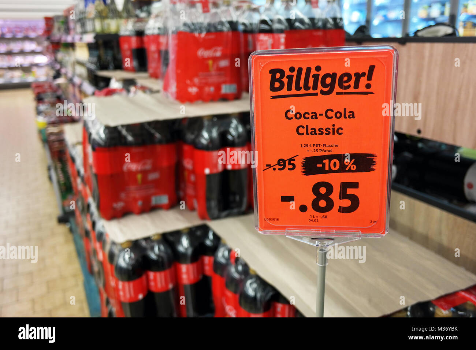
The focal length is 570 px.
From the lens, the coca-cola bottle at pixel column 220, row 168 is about 175.6 centimeters away.
